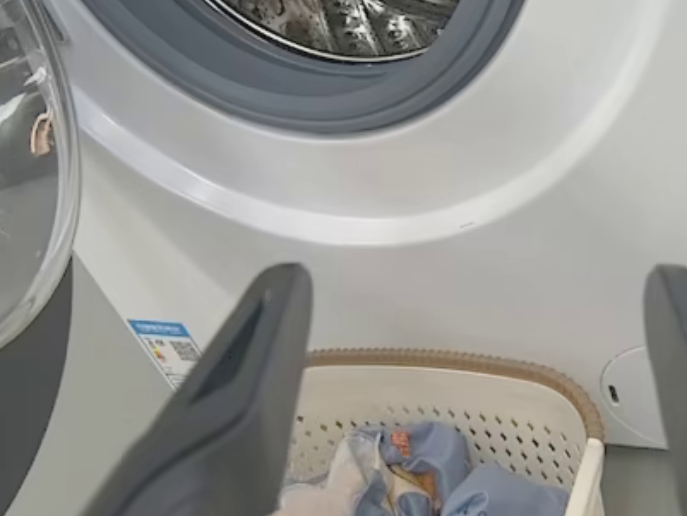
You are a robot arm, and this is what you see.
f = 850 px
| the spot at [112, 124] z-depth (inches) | 22.8 |
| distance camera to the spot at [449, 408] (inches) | 22.0 |
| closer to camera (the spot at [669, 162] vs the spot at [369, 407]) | spot at [669, 162] |
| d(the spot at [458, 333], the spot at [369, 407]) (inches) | 3.3 |
